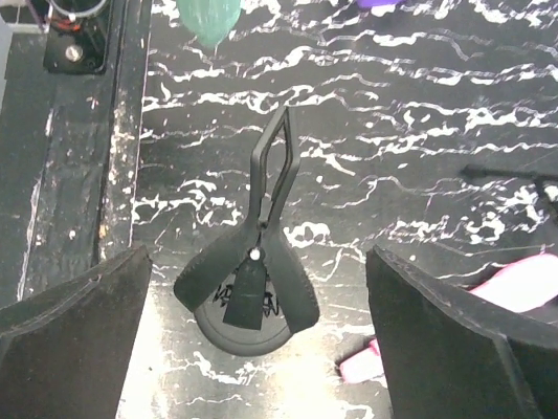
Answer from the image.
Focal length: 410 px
Operator: How far into the scene is point [407, 359], counting from the camera? No need to be exact.
Robot: Around 109mm
Operator: How far into the scene is point [97, 368], counting from the camera? No need to be exact.
Robot: Around 103mm
Operator: How far into the scene is point [399, 212], counting from the camera? No need to be exact.
Robot: Around 443mm
Operator: How far into the scene is point [80, 239], counting from the camera? No need to be exact.
Robot: Around 406mm
Operator: How far into the scene is point [86, 196], counting from the camera? No need to be exact.
Robot: Around 420mm
Operator: How far into the scene is point [468, 69], counting from the camera? No need to be exact.
Robot: Around 506mm
Operator: Point [491, 397] — depth? No need to be exact.
Robot: Around 70mm
Operator: How distant is point [399, 212] from point [80, 239]? No need to be exact.
Robot: Around 332mm
